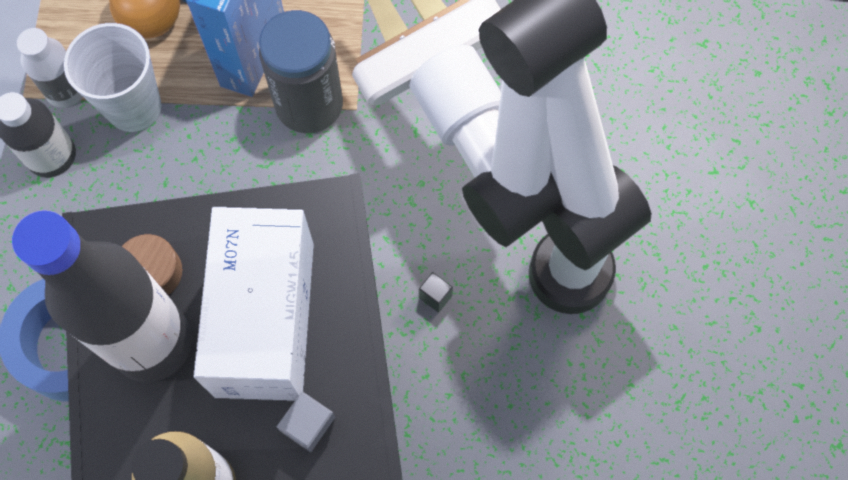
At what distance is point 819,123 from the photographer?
3.662 ft

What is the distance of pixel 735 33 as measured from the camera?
3.779ft

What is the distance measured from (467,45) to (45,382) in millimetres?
501

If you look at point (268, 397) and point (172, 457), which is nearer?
point (172, 457)

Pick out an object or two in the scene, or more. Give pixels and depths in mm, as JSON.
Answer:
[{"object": "block", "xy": [306, 421], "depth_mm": 716}, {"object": "jar", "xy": [301, 71], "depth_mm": 981}]

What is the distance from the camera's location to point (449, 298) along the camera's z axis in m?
1.04

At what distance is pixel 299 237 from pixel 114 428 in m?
0.19

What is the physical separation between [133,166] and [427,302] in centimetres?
34.6

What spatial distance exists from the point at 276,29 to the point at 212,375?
1.415ft

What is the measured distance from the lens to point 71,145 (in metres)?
1.09

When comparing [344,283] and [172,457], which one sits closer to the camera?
[172,457]

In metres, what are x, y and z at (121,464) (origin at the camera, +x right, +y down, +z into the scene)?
(-0.212, 0.158, 0.729)

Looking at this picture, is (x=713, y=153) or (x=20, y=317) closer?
(x=20, y=317)

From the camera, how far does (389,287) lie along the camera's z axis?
105.5cm

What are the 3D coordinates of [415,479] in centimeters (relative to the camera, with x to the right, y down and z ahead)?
(-0.8, 22.9, 99.3)

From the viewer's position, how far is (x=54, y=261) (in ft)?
1.76

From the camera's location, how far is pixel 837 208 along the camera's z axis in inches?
42.69

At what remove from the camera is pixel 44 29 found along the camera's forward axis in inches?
45.26
